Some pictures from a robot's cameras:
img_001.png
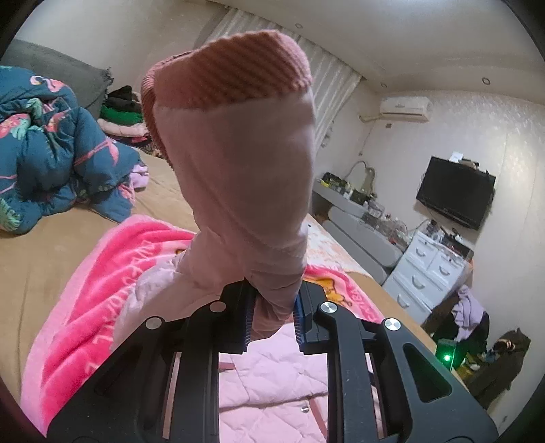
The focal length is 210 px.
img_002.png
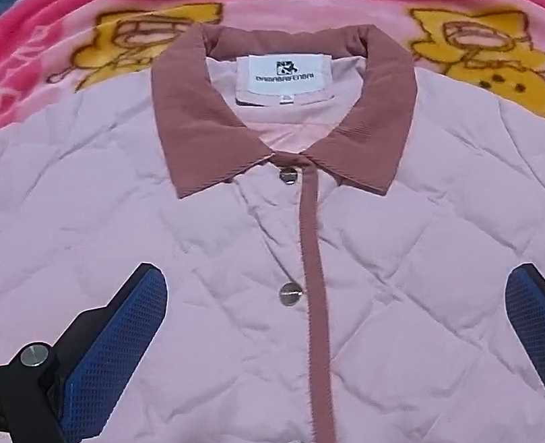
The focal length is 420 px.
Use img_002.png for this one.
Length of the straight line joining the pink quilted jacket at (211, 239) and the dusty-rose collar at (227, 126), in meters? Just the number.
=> 0.1
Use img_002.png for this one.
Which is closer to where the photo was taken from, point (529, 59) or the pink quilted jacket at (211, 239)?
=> pink quilted jacket at (211, 239)
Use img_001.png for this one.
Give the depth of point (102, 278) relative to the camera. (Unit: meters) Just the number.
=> 0.3
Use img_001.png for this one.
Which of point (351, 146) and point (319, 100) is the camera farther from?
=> point (351, 146)
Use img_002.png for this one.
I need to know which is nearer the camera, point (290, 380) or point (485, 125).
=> point (290, 380)
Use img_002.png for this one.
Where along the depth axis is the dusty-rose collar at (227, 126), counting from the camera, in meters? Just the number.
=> 0.3
